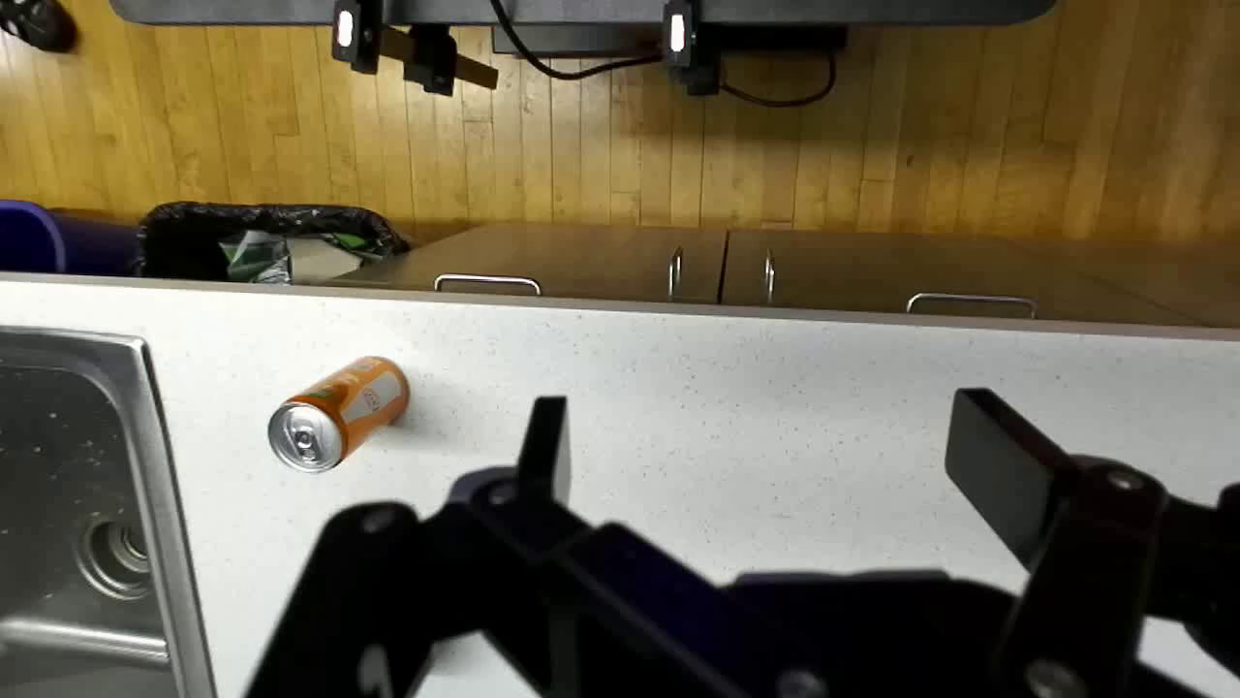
<question>length the orange can near (325, 420) please
I need it in meters. Roughly is fine.</question>
<answer>The real-world length of the orange can near (325, 420) comes to approximately 0.11 meters.</answer>
<question>How wide is the orange can near (325, 420) where the fingers would close on it? I need it in meters. Roughly is fine.</question>
<answer>The physical width of the orange can near (325, 420) comes out to 0.05 meters.</answer>
